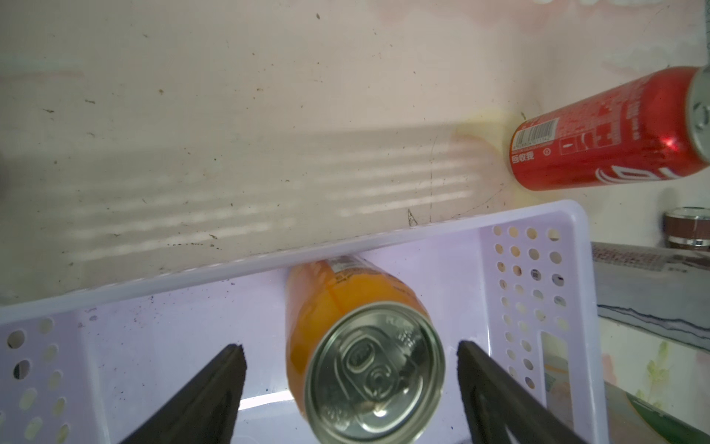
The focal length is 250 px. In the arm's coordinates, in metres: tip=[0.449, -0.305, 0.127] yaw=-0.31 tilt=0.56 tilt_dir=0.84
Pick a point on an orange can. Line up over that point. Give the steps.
Orange can: pixel (365, 345)
Going straight down, the gripper lands at: (350, 357)
Gap right in the image: about 0.004 m
Gap up in the image: about 0.007 m
Image right, in the arm's axes = (cos(yaw), sin(yaw)) = (cos(-0.31), sin(-0.31)) = (0.952, -0.305)
Image up, in the arm's axes = (-sin(yaw), cos(yaw)) = (0.305, 0.952)
Move = gap right * image right + gap up * image up = 0.004 * (0.952, -0.305) + 0.007 * (0.305, 0.952) = (0.006, 0.005) m
New position = tip + move = (0.449, -0.305) + (0.006, 0.005) = (0.455, -0.300) m
Length of the move = sqrt(0.006^2 + 0.005^2) = 0.008 m
Lined up before the move (within 0.02 m)? 0.008 < 0.02, so yes
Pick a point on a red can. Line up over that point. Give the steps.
Red can: pixel (614, 131)
Going straight down, the gripper lands at: (350, 357)
Gap right in the image: about 0.181 m
Gap up in the image: about 0.104 m
Image right, in the arm's axes = (cos(yaw), sin(yaw)) = (cos(-0.31), sin(-0.31)) = (0.952, -0.305)
Image up, in the arm's axes = (-sin(yaw), cos(yaw)) = (0.305, 0.952)
Move = gap right * image right + gap up * image up = 0.181 * (0.952, -0.305) + 0.104 * (0.305, 0.952) = (0.204, 0.044) m
New position = tip + move = (0.449, -0.305) + (0.204, 0.044) = (0.653, -0.261) m
Length of the move = sqrt(0.204^2 + 0.044^2) = 0.209 m
Lined up before the move (within 0.02 m)? 0.209 >= 0.02, so no
